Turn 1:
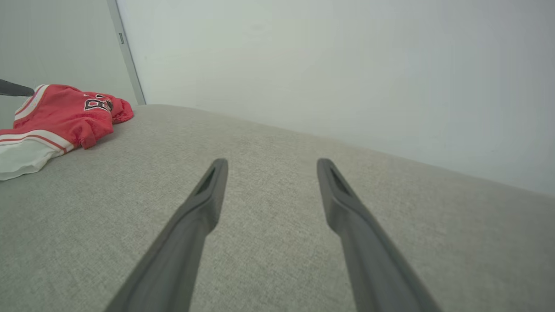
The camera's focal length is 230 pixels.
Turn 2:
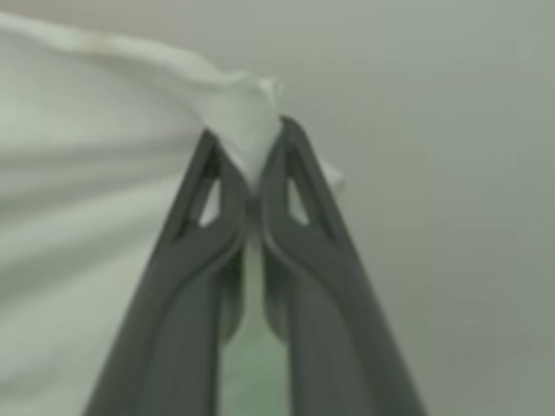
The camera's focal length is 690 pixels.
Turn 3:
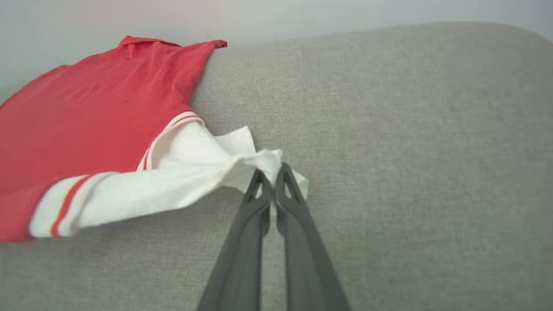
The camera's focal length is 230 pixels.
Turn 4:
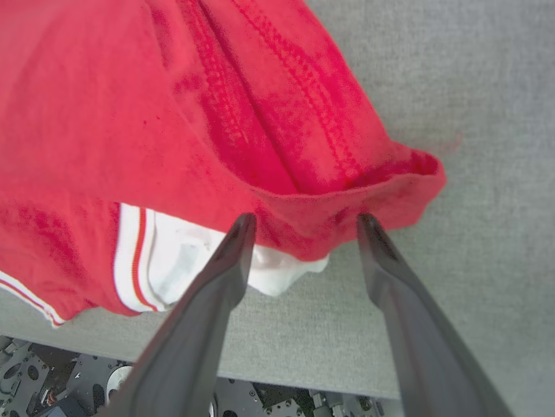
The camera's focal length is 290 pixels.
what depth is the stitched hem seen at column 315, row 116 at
Somewhere near 0.115 meters.
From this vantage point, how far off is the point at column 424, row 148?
Close to 0.118 meters.
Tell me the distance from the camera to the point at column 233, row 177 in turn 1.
Looks like 0.249 meters.
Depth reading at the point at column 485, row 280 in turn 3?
Looks like 0.121 meters.
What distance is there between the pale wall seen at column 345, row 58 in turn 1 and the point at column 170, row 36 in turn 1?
Best guess: 0.552 meters.
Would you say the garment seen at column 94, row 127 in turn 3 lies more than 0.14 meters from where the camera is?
yes
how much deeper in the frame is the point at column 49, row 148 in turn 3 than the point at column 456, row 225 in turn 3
It's 0.077 meters deeper.
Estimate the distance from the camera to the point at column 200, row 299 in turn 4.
Roughly 0.073 meters from the viewpoint.
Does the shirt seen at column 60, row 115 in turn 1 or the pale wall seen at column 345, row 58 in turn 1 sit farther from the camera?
The pale wall lies farther out.
